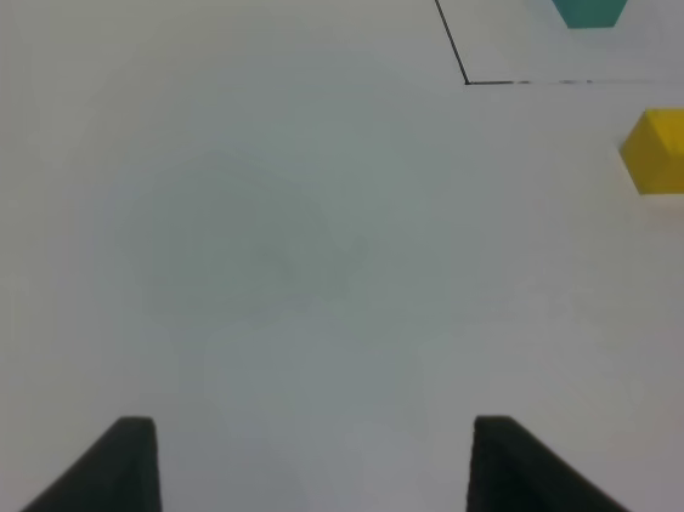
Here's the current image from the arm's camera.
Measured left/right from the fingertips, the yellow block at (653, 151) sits 221 millimeters right.
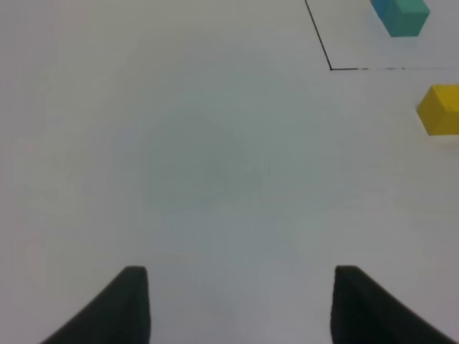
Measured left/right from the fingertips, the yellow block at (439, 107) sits 219 millimeters right.
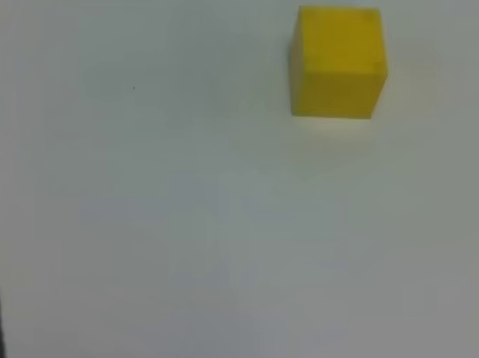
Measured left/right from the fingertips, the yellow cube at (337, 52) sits 31 millimeters right.
